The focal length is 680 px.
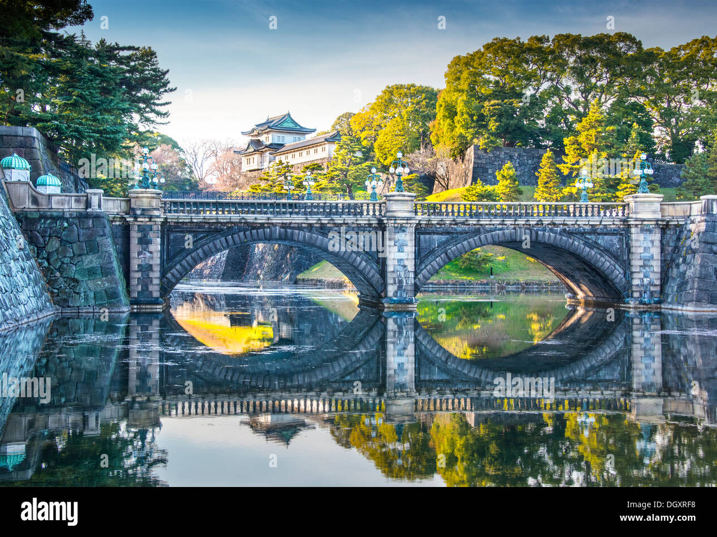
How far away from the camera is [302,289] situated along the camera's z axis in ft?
207

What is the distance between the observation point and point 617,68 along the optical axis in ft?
233

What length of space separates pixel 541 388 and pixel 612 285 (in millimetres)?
26038

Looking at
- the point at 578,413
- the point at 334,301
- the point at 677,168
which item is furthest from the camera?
the point at 677,168

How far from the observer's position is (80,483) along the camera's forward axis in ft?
29.2

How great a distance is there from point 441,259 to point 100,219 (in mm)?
17917

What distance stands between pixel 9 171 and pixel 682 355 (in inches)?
1186

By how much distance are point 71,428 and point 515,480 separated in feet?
24.8

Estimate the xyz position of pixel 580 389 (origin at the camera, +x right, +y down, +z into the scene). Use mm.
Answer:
(5235, 2856, 16127)

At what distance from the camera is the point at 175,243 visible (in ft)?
119

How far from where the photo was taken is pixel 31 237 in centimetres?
3178

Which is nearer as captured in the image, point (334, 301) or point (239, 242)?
point (239, 242)

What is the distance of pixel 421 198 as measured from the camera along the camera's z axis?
7632 cm

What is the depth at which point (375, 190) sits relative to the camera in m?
39.4

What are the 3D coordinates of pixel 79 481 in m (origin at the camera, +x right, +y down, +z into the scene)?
(-3.67, 2.80, 9.00)

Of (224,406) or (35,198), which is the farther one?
(35,198)

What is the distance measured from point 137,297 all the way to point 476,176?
140 feet

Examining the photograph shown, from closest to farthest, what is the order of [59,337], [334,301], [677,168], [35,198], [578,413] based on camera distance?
1. [578,413]
2. [59,337]
3. [35,198]
4. [334,301]
5. [677,168]

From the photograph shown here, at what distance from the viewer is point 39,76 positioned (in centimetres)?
4165

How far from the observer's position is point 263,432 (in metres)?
11.9

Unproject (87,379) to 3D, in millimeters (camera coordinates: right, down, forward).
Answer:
(-6450, 2643, 16279)
